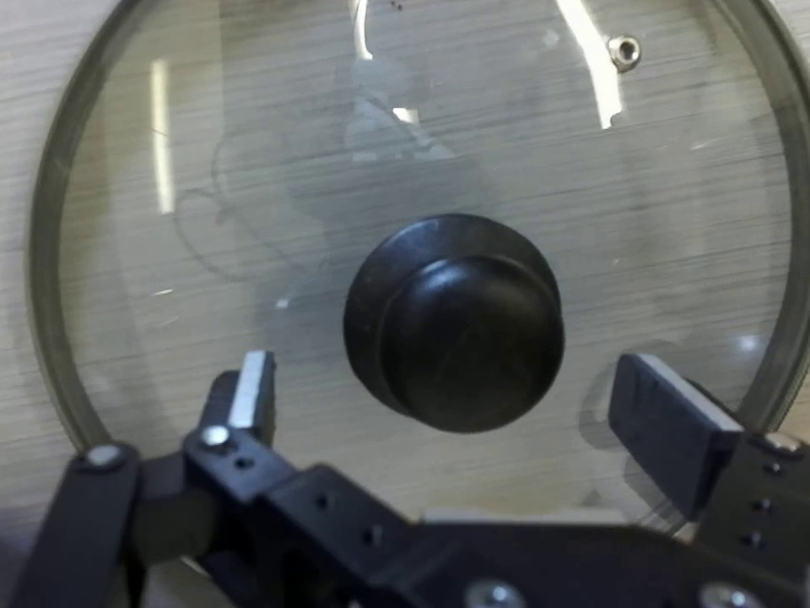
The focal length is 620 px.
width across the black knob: 5.6 cm
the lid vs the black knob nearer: the black knob
